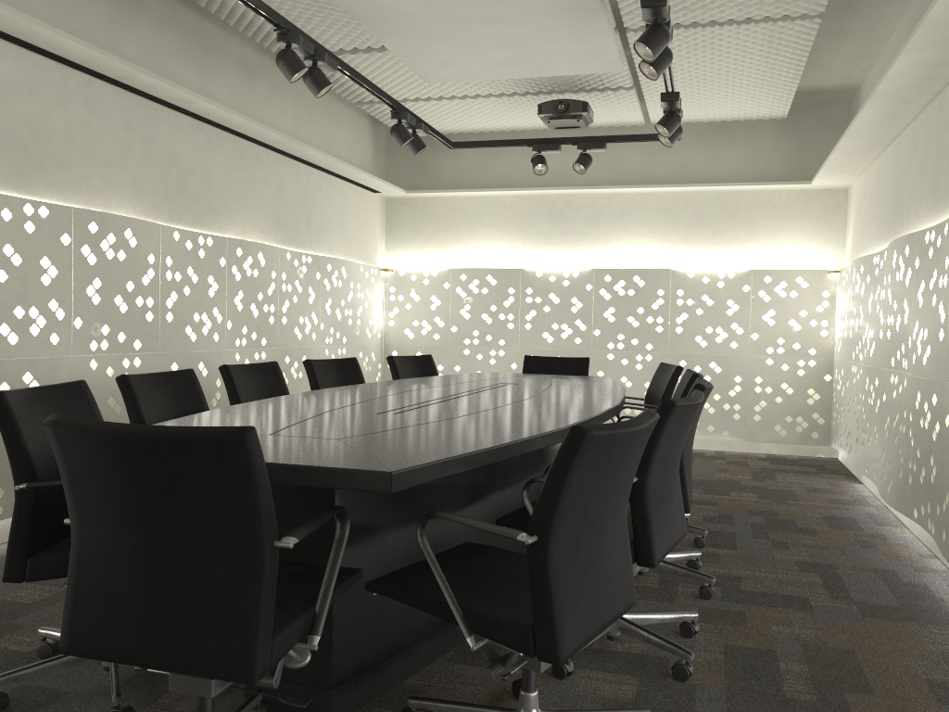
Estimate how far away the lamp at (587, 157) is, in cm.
502.7
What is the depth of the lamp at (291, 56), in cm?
327.0
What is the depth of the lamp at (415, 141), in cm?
464.5
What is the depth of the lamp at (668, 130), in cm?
421.7
